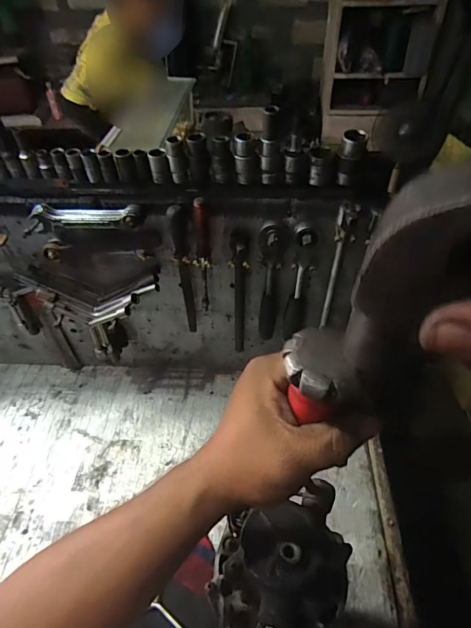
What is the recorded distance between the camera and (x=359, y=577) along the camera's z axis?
0.582 m

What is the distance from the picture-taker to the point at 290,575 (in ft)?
1.066

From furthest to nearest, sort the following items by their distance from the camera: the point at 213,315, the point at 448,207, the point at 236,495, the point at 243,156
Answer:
the point at 213,315, the point at 243,156, the point at 236,495, the point at 448,207

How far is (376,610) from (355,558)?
0.065 meters

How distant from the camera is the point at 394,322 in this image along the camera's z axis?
6.69 inches

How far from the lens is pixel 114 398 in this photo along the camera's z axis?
81.3cm

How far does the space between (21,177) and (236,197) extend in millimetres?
308

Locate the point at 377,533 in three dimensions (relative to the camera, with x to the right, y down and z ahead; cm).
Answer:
(21.7, 33.6, 62.2)

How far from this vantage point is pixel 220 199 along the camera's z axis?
57.0 centimetres

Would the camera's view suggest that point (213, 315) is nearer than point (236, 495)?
No

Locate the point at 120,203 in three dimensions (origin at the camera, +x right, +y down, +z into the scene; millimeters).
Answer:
(-165, -158, 582)

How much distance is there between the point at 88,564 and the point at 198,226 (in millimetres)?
420

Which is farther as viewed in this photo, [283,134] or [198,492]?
[283,134]

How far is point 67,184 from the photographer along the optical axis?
57.1 cm

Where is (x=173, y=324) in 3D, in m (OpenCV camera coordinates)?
(-0.116, 0.019, 0.762)

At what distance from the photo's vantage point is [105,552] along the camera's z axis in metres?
0.274

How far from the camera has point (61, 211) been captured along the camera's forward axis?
1.947 feet

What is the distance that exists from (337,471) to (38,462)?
520 millimetres

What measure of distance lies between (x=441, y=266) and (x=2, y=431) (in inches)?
33.44

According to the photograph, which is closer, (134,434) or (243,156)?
(243,156)

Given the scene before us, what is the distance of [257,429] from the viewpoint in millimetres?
260

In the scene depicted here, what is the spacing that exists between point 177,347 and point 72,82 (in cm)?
120.3

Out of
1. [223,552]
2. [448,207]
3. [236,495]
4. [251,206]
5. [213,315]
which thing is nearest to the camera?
[448,207]
